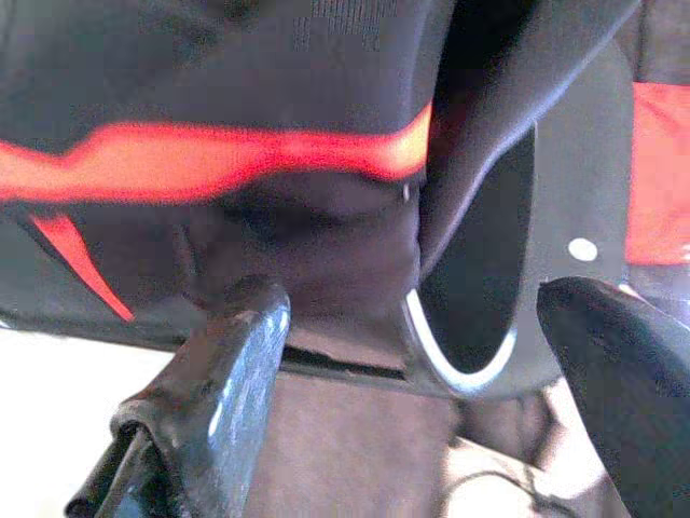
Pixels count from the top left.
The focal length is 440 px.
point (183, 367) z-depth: 2.5 inches.
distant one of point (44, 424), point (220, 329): Point (44, 424).
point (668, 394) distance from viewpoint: 2.5 inches.
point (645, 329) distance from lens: 2.8 inches.
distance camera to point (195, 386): 2.4 inches.
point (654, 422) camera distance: 2.6 inches.
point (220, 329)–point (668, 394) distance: 2.7 inches.
